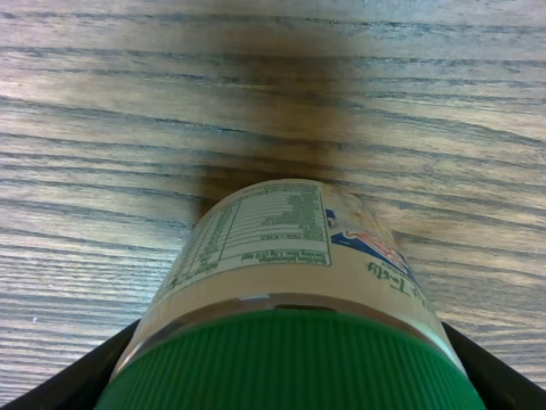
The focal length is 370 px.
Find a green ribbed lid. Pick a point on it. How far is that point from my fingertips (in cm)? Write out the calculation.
Where the fingertips would meet: at (295, 338), depth ≈ 9.5 cm
Green ribbed lid: at (270, 359), depth ≈ 5.5 cm
Ahead = object depth − fingertip depth = 5.5 − 9.5 = -4.0 cm
Right of the fingertips ≈ -0.4 cm
Down from the fingertips ≈ -1.2 cm
Distance = √(ahead² + right² + down²) = √((-4.0)² + (-0.4)² + (-1.2)²) = 4.2 cm
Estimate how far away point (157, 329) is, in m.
0.067
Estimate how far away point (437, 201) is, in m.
0.111
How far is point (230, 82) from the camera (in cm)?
9.8
